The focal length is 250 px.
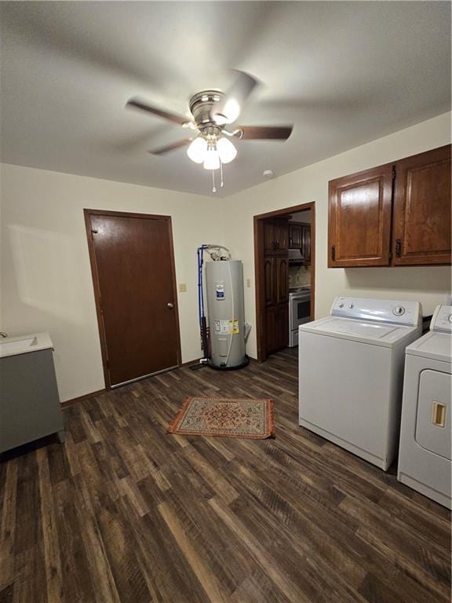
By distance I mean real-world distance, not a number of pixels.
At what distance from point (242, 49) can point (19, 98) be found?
1274 mm

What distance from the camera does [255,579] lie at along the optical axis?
1156 millimetres

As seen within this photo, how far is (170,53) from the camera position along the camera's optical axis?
3.78 feet

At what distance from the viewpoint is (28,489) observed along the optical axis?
66.6 inches

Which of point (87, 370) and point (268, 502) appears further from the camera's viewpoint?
point (87, 370)

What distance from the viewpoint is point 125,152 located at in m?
2.12

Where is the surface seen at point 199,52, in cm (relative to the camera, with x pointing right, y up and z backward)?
(-12, 115, -115)

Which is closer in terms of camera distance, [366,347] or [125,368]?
[366,347]

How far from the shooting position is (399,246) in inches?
72.8

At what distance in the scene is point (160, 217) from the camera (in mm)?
3201

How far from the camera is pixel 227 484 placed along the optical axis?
1669 mm

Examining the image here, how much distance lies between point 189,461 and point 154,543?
0.57 meters

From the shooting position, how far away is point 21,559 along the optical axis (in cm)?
128

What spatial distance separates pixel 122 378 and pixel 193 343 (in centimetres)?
106

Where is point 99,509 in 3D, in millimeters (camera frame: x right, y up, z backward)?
(-780, -1282, -1525)

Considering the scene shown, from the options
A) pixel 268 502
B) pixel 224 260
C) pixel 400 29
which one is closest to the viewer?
pixel 400 29

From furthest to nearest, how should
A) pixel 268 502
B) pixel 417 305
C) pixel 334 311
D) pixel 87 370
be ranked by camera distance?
pixel 87 370
pixel 334 311
pixel 417 305
pixel 268 502

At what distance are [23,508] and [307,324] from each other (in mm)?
2312

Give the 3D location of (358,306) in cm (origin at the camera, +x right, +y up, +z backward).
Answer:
(119, -5, -223)

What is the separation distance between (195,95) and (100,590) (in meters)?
2.54

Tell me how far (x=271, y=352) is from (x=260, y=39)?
3429 mm

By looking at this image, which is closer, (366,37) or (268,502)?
(366,37)

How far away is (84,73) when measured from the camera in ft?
4.08
